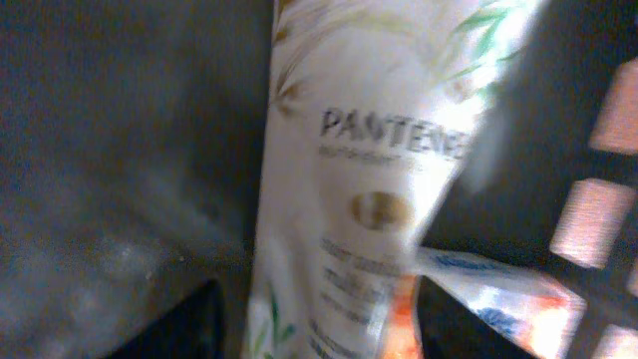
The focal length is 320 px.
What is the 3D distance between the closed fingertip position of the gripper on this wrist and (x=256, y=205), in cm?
3.3

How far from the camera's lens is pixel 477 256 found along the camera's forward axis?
11.1cm

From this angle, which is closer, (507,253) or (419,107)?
(419,107)

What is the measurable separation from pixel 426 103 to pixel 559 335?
0.305 ft

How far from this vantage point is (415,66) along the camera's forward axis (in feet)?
0.202

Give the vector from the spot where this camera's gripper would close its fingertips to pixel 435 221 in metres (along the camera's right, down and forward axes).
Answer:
(0.040, -0.020, 0.015)

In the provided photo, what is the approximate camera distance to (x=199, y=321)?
0.078 meters

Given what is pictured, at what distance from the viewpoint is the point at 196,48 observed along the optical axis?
0.087 meters

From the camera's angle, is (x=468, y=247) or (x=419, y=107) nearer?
(x=419, y=107)

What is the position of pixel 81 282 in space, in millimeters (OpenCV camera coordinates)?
(-76, 33, 102)

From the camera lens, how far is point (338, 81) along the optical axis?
2.51 inches

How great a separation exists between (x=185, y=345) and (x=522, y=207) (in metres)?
0.110

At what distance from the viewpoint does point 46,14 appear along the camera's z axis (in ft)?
0.260

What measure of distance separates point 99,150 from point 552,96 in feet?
0.447

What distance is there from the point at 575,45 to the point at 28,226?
0.170 metres

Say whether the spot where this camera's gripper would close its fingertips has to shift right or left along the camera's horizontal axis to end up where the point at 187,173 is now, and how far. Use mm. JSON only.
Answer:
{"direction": "left", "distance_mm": 39}

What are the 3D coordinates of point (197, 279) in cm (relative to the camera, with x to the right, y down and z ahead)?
(-4.1, 3.3, 10.8)

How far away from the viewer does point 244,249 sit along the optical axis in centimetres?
10.7

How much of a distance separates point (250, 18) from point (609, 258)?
0.398ft

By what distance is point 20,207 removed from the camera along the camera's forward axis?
0.302 ft

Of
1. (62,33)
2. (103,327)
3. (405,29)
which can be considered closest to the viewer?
(405,29)

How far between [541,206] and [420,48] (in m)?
0.080

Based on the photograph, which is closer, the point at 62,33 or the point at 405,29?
the point at 405,29

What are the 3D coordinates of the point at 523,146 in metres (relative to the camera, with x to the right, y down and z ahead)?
(0.067, -0.011, 0.105)

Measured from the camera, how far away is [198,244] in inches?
4.09

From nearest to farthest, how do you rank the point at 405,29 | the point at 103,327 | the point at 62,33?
the point at 405,29, the point at 62,33, the point at 103,327
